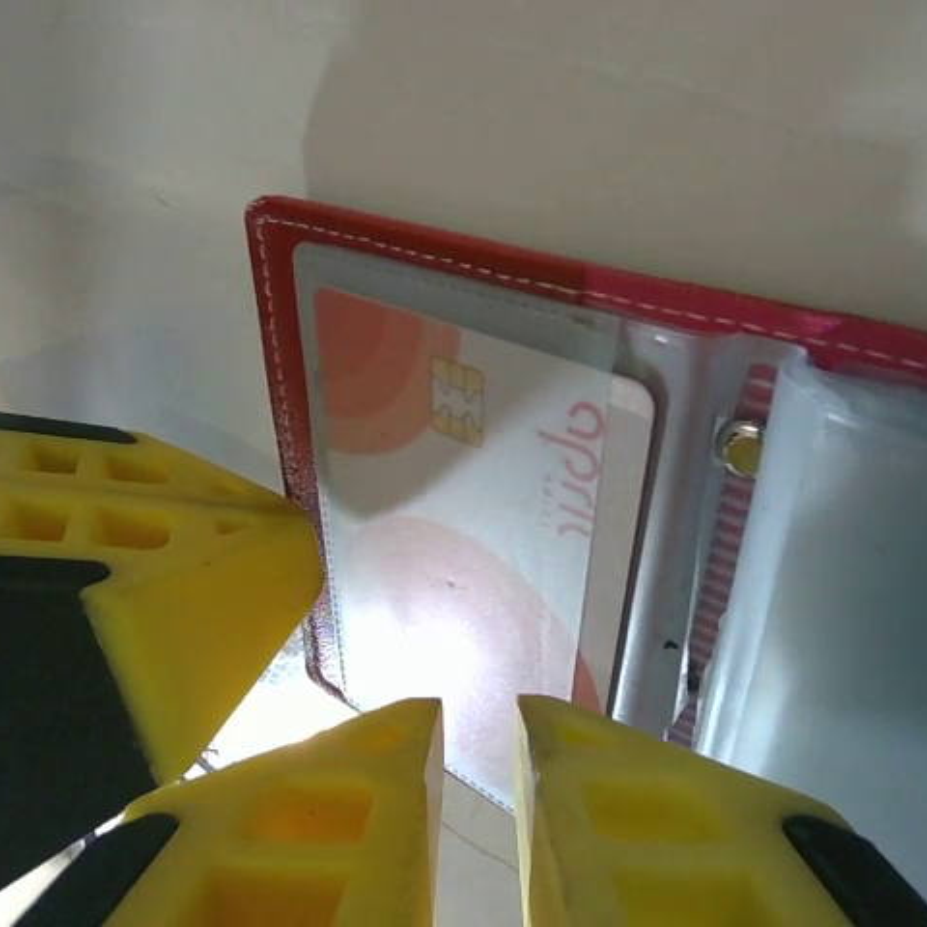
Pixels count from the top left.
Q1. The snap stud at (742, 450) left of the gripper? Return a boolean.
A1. false

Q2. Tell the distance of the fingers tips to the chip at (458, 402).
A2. about 42 millimeters

